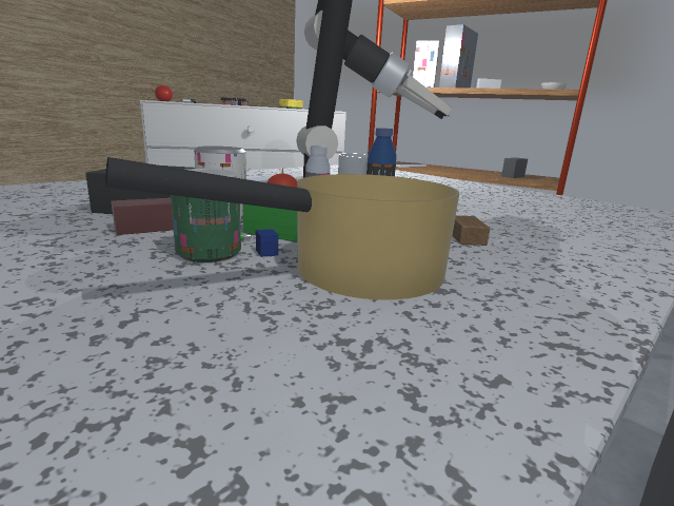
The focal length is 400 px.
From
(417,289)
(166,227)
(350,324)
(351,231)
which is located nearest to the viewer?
(350,324)

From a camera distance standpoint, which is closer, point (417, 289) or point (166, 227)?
point (417, 289)

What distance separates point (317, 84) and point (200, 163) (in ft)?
1.09

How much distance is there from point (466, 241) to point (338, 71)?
0.44 meters

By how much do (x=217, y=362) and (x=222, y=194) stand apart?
0.14 m

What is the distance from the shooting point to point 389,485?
0.19 meters

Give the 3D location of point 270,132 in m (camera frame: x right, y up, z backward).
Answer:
(-0.268, 0.482, -1.619)

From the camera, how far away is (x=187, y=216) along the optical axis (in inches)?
17.00

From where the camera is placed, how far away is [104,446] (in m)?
0.20

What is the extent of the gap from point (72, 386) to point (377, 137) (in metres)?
0.59

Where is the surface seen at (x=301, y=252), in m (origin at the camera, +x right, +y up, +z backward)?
(-0.037, 0.001, -0.420)

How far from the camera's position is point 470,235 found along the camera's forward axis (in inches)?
22.37

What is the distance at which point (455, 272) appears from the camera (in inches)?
18.27

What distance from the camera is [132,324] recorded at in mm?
318

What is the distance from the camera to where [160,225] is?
0.56 metres

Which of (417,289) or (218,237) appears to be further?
(218,237)

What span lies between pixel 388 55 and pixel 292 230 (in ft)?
1.75

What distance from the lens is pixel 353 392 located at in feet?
0.83

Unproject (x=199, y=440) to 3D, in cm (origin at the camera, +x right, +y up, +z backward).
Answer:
(-7.1, -9.7, -21.0)

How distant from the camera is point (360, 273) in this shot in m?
0.38

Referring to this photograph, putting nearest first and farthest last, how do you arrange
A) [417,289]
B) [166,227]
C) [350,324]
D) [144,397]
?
[144,397], [350,324], [417,289], [166,227]

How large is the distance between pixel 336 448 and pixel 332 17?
768 millimetres

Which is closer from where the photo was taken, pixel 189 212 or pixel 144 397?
pixel 144 397
